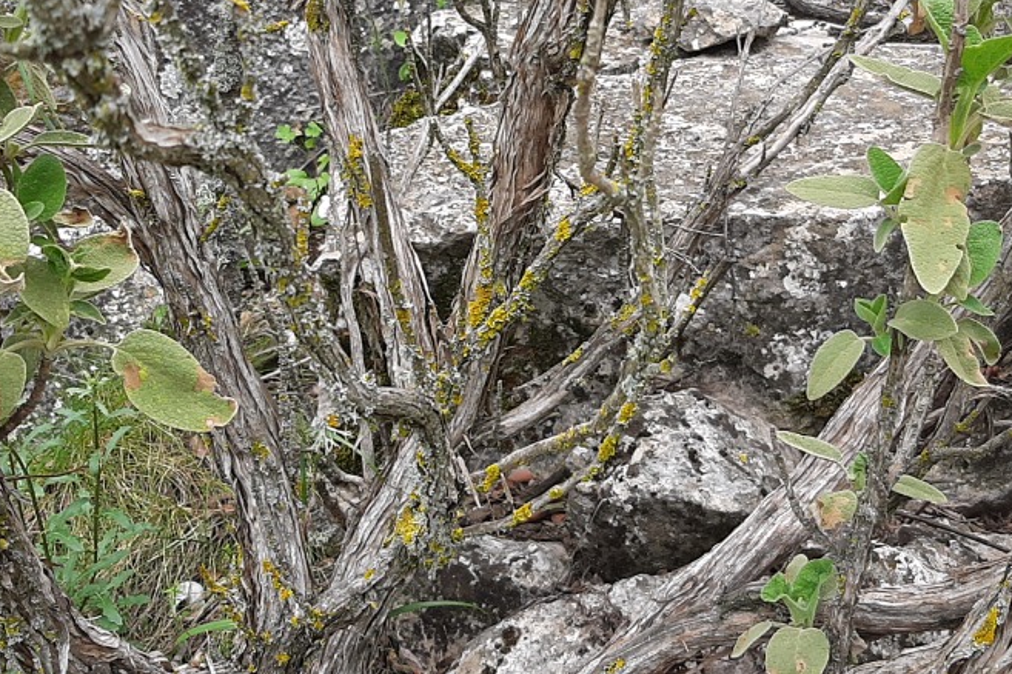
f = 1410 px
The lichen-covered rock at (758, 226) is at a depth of 34.8 inches.
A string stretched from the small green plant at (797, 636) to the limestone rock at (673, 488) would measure 8.3 inches.
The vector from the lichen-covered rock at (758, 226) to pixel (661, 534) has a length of 7.8 inches.
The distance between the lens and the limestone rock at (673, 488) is 32.4 inches.
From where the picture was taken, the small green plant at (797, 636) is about 24.4 inches away.
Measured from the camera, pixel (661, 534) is 33.0 inches away.
